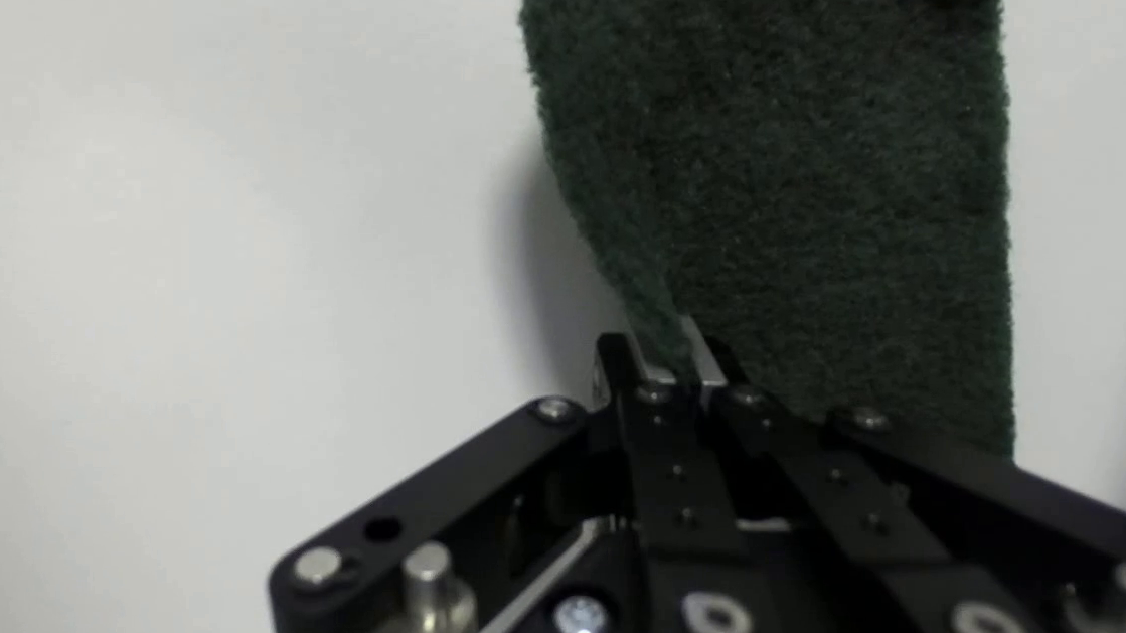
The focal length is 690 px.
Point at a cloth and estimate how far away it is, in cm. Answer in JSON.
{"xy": [824, 166], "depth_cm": 15.3}
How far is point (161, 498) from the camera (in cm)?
17.9
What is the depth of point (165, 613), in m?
0.186
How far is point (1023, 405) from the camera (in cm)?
17.8
